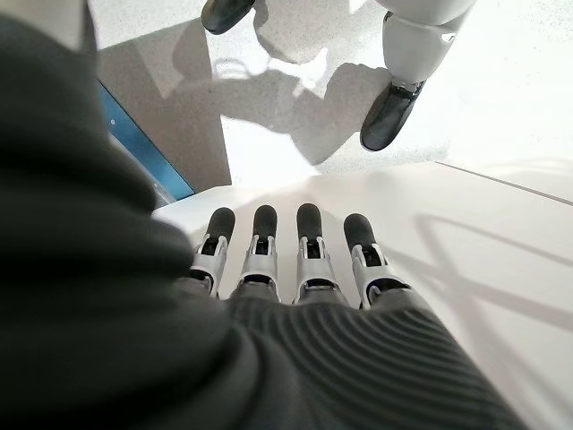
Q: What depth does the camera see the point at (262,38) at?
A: about 537 mm
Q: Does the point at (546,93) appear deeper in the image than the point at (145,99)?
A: no
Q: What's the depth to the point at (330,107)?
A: about 556 mm
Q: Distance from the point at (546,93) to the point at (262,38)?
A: about 490 mm
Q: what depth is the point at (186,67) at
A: about 578 mm
